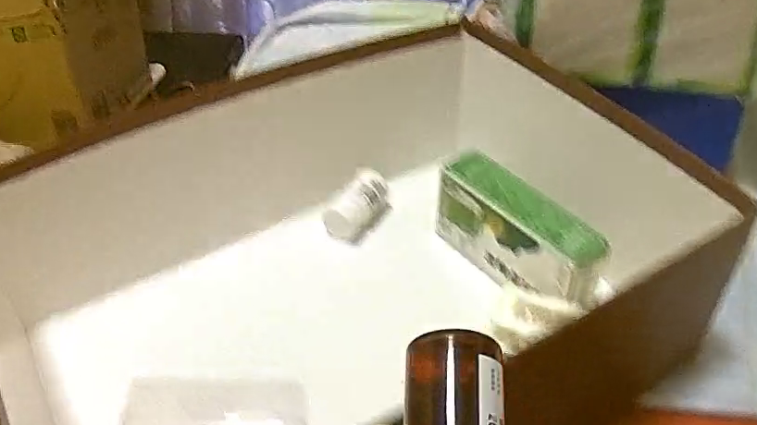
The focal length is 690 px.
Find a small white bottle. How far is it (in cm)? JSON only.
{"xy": [356, 207], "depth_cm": 44.1}
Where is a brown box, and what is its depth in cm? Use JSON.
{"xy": [669, 336], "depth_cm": 33.6}
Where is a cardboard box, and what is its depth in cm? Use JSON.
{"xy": [11, 13], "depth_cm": 88.4}
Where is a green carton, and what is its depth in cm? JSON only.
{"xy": [521, 230], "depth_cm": 39.1}
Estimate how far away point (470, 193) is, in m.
0.413
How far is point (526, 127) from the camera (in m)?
0.446
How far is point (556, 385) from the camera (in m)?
0.280
